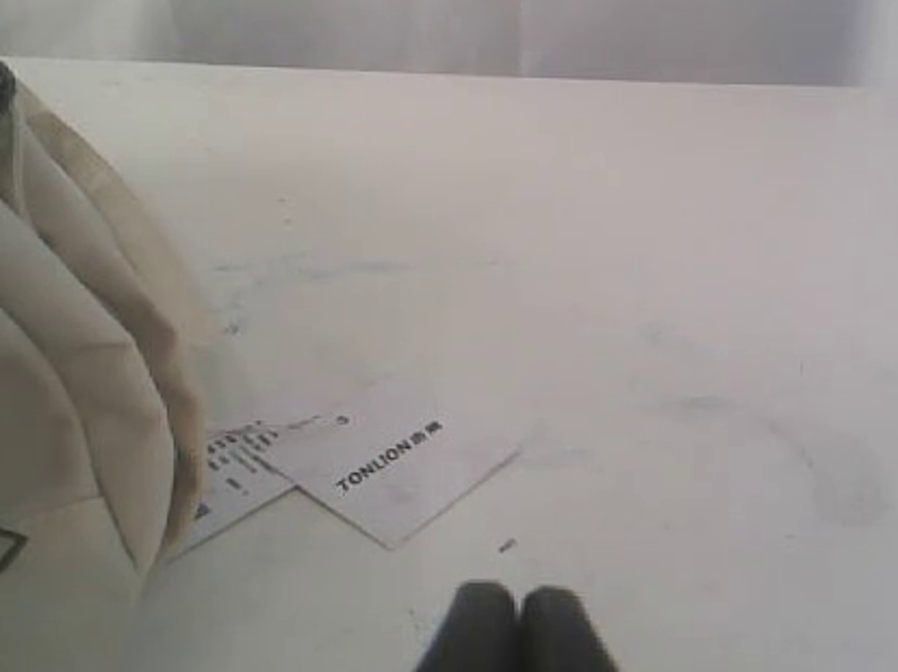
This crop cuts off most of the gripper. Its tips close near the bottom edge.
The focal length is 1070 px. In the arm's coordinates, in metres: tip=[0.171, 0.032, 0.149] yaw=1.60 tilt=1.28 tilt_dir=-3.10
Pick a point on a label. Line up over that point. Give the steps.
Label: pixel (395, 456)
Where the gripper would land: below the picture
Gap right in the picture ≈ -0.046 m
Gap up in the picture ≈ 0.215 m
Picture right, in the arm's axes = (cos(yaw), sin(yaw)) = (cos(1.60), sin(1.60)) = (-0.029, 1.000)
Picture up, in the arm's axes = (-sin(yaw), cos(yaw)) = (-1.000, -0.029)
Move = gap right * picture right + gap up * picture up = -0.046 * (-0.029, 1.000) + 0.215 * (-1.000, -0.029) = (-0.214, -0.052) m
Goal = tip + move = (0.171, 0.032) + (-0.214, -0.052) = (-0.043, -0.020) m
Distance to move = sqrt((-0.214)^2 + (-0.052)^2) = 0.220 m
Lined up to begin with (within 0.02 m)? 0.220 >= 0.02, so no
